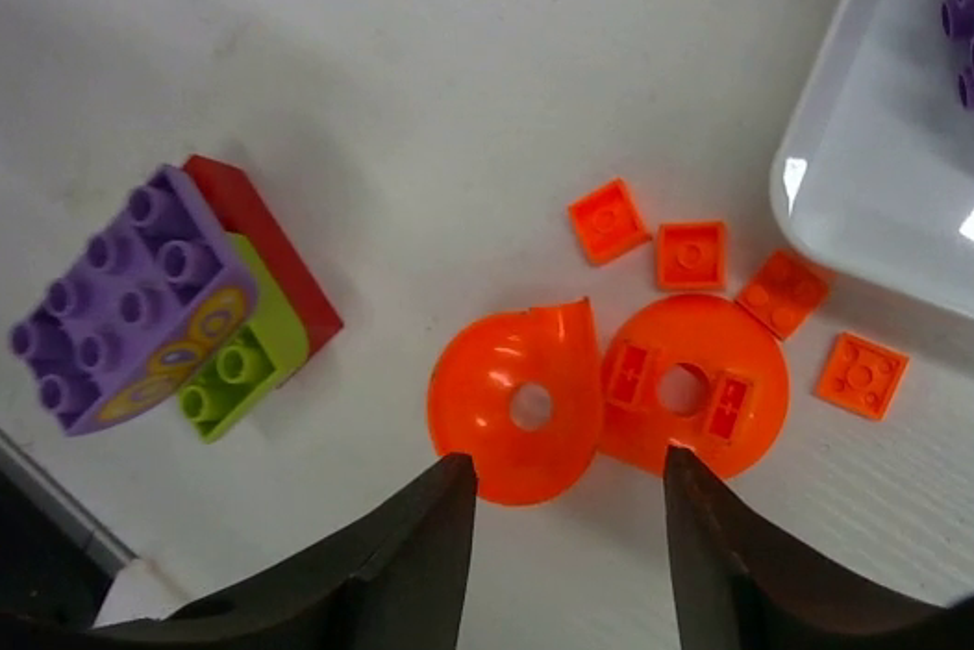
Q1. Need the left-right offset of the lime-green brick at [267, 349] wrt the fingertips. Give it in centimetres.
A1. Left by 7.4 cm

Q2. Do we move right or left to line up with the white tray at [897, 191]?
A2. Right

Q3. How far away is the purple brick at [156, 291] from the hand's fingertips? Give it in centimetres.
A3. 10.1 cm

Q4. Measured only along the gripper's pointing direction, how far away from the fingertips is the lime-green brick at [267, 349]? Give it in centimetres.
A4. 3.7 cm

Q5. Would a 3 cm advance of the TCP along its approach vector fall short of the white tray at [897, 191]? Write 1 for yes and 0 for no.
A5. 1

